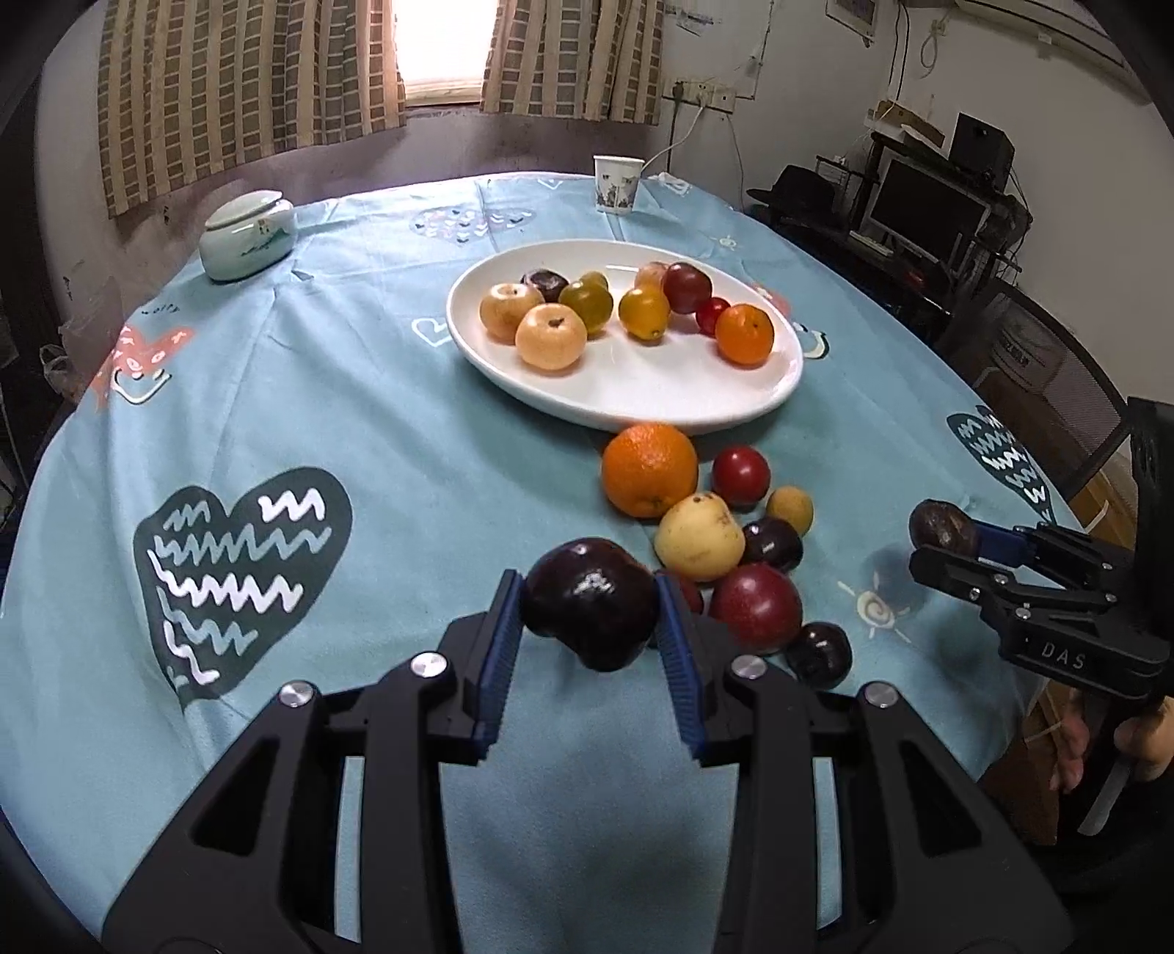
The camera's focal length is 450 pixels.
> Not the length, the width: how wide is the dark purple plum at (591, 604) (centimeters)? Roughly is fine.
About 3 cm.
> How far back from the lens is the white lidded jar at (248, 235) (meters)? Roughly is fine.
About 0.35 m.
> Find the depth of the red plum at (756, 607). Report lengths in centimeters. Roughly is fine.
About 16 cm.
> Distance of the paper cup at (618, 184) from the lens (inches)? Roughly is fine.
About 21 in.
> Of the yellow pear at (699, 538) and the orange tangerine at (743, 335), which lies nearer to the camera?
The yellow pear.
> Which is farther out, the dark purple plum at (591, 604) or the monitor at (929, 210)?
The monitor.
